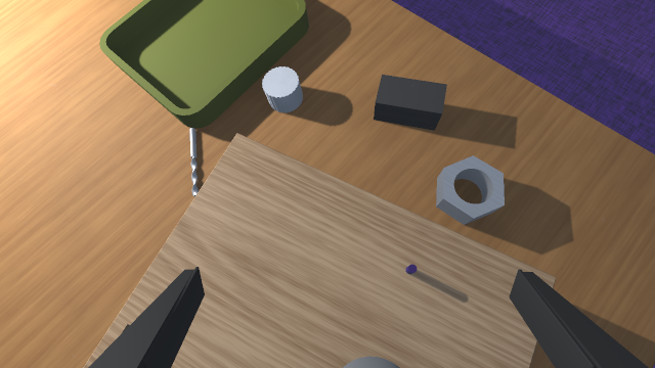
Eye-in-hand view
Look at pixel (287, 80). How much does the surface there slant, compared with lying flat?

0 degrees

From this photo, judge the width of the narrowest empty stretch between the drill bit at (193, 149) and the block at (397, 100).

0.145 m

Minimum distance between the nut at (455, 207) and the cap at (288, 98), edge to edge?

0.125 m

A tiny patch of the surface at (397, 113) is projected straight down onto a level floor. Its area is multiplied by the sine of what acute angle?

0 degrees

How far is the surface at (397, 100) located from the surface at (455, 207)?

0.086 m

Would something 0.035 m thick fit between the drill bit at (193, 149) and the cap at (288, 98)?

yep

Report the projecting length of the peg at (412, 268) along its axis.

0.010 m

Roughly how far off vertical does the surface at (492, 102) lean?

90 degrees

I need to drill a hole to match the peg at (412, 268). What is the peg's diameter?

0.004 m

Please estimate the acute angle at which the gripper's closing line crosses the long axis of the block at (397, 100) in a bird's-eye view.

14 degrees

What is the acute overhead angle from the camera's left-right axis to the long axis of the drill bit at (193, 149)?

80 degrees

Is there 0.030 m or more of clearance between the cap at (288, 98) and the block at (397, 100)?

yep

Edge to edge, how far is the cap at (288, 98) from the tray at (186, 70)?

0.018 m

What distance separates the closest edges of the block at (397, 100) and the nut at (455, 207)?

0.036 m

